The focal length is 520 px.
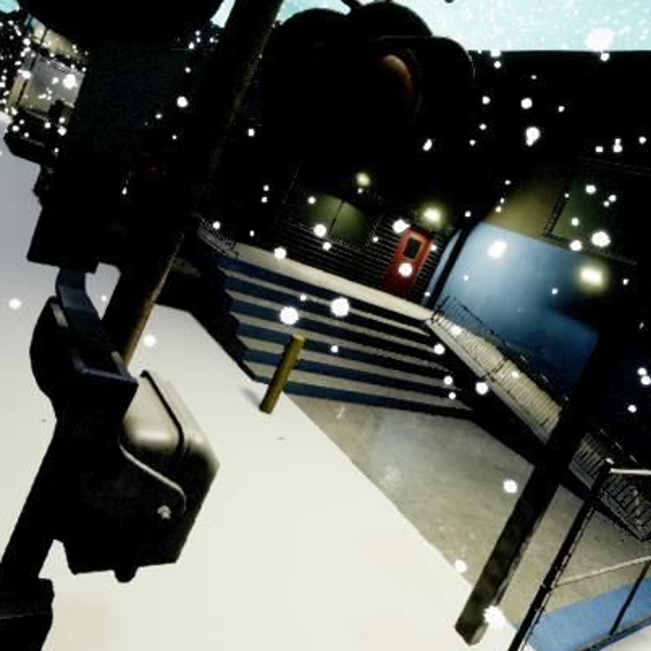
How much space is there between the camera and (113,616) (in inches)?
139

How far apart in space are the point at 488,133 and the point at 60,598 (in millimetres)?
17799

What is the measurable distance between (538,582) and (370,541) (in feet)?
8.42

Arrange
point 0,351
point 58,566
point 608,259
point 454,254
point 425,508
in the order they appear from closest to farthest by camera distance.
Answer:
1. point 58,566
2. point 0,351
3. point 425,508
4. point 608,259
5. point 454,254

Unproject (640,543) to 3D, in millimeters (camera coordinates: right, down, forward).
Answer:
(5581, 3771, 9918)

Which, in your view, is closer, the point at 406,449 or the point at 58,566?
the point at 58,566

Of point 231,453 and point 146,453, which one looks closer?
point 146,453

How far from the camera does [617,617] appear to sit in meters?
6.29

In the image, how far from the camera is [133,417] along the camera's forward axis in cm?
232

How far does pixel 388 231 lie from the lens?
1594cm

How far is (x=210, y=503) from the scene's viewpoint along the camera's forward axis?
16.6 feet

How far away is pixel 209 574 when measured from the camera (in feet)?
13.9

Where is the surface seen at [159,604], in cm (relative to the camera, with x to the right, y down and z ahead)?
(-113, 186, 378)

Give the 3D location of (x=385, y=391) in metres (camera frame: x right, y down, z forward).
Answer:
(1.22, 1.28, 10.87)

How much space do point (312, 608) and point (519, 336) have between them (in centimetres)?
1314

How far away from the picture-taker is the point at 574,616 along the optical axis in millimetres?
6487

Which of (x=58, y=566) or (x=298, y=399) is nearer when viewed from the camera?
(x=58, y=566)

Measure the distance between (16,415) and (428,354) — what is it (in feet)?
33.2

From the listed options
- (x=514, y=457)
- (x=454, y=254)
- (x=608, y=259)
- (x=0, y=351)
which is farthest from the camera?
(x=454, y=254)

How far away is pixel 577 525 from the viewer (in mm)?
4282

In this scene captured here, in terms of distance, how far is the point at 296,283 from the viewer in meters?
11.3

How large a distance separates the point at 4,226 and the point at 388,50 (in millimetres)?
10821

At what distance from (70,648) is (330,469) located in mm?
3915
